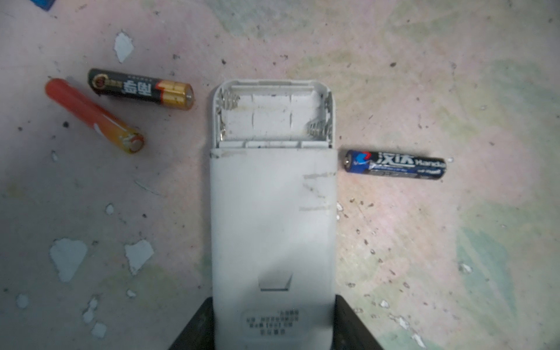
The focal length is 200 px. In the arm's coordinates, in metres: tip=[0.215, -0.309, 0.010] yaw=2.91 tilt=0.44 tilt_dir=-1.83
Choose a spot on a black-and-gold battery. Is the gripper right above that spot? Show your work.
Black-and-gold battery: at (172, 94)
Spot straight below the gripper: (270, 305)
Gap right in the image ≈ -0.043 m
Gap up in the image ≈ 0.092 m
Image right, in the arm's axes = (cos(yaw), sin(yaw)) = (cos(2.91), sin(2.91)) = (-0.973, 0.230)
Image up, in the arm's axes = (-sin(yaw), cos(yaw)) = (-0.230, -0.973)
Move = gap right · image right + gap up · image up = -0.043 · (-0.973, 0.230) + 0.092 · (-0.230, -0.973) = (0.021, -0.099) m
New position = tip + move = (0.215, -0.309) + (0.021, -0.099) = (0.236, -0.408) m
Distance to move = √(0.021² + (-0.099)²) = 0.101 m
Lined up (within 0.02 m)? 0.101 ≥ 0.02, so no
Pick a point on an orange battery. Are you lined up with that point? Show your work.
Orange battery: at (65, 95)
Spot straight below the gripper: (270, 305)
Gap right in the image ≈ -0.090 m
Gap up in the image ≈ 0.092 m
Image right, in the arm's axes = (cos(yaw), sin(yaw)) = (cos(2.91), sin(2.91)) = (-0.973, 0.230)
Image up, in the arm's axes = (-sin(yaw), cos(yaw)) = (-0.230, -0.973)
Move = gap right · image right + gap up · image up = -0.090 · (-0.973, 0.230) + 0.092 · (-0.230, -0.973) = (0.066, -0.110) m
New position = tip + move = (0.215, -0.309) + (0.066, -0.110) = (0.281, -0.419) m
Distance to move = √(0.066² + (-0.110)²) = 0.128 m
Lined up (within 0.02 m)? 0.128 ≥ 0.02, so no
